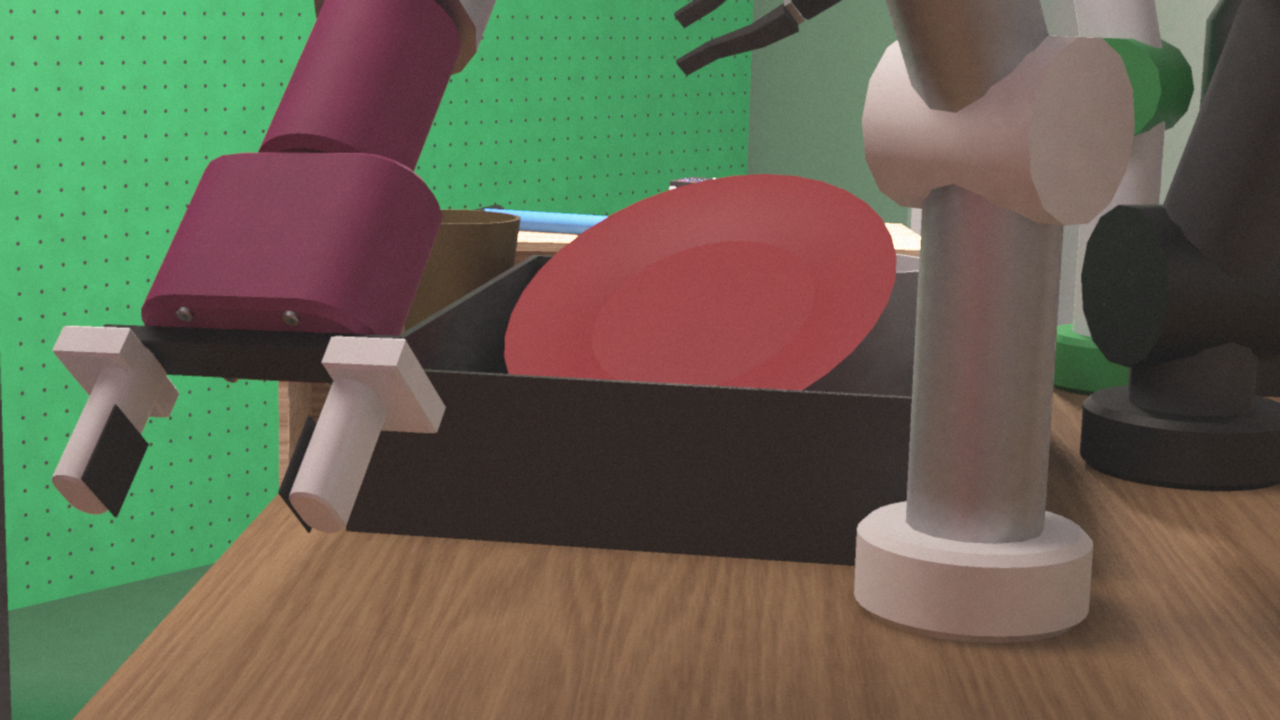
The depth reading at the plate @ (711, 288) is one hundred seven centimetres.
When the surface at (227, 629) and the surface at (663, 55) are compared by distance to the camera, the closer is the surface at (227, 629).
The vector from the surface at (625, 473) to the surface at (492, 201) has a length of three hundred seventy-one centimetres.
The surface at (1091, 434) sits one hundred six centimetres from the camera.
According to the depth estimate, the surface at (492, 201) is four hundred fifty-five centimetres from the camera.
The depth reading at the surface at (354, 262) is fifty-six centimetres.
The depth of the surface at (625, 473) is eighty-eight centimetres.
